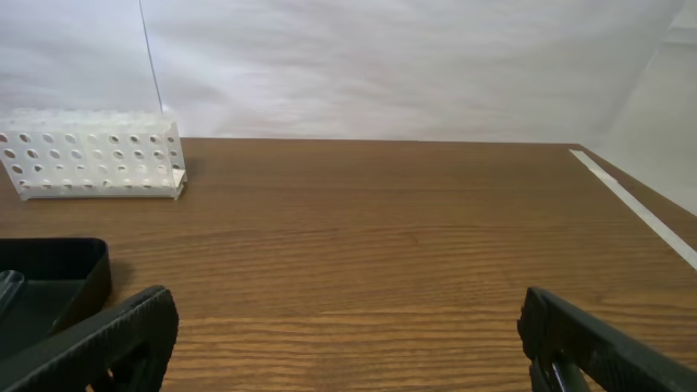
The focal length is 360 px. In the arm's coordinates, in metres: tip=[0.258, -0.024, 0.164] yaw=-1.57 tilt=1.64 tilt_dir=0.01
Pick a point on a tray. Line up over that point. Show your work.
Tray: pixel (65, 261)
Going straight down, the gripper lands: below the picture
Error right in the picture ≈ -0.249 m
Error up in the picture ≈ 0.150 m
Picture right, in the arm's axes = (cos(yaw), sin(yaw)) = (cos(-1.57), sin(-1.57)) = (0.001, -1.000)
Picture up, in the arm's axes = (-sin(yaw), cos(yaw)) = (1.000, 0.001)
Move = error right × picture right + error up × picture up = -0.249 × (0.001, -1.000) + 0.150 × (1.000, 0.001) = (0.150, 0.249) m
Target = tip + move = (0.258, -0.024) + (0.150, 0.249) = (0.408, 0.225) m
Distance to move = √(0.150² + 0.249²) = 0.291 m
Lined up before moving (within 0.02 m)? 0.291 ≥ 0.02, so no
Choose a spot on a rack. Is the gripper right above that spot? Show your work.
Rack: pixel (93, 155)
Going straight down, the gripper lands: below the picture
Error right in the picture ≈ -0.308 m
Error up in the picture ≈ 0.286 m
Picture right, in the arm's axes = (cos(yaw), sin(yaw)) = (cos(-1.57), sin(-1.57)) = (0.001, -1.000)
Picture up, in the arm's axes = (-sin(yaw), cos(yaw)) = (1.000, 0.001)
Move = error right × picture right + error up × picture up = -0.308 × (0.001, -1.000) + 0.286 × (1.000, 0.001) = (0.286, 0.308) m
Target = tip + move = (0.258, -0.024) + (0.286, 0.308) = (0.544, 0.284) m
Distance to move = √(0.286² + 0.308²) = 0.420 m
Lined up (within 0.02 m)? 0.420 ≥ 0.02, so no
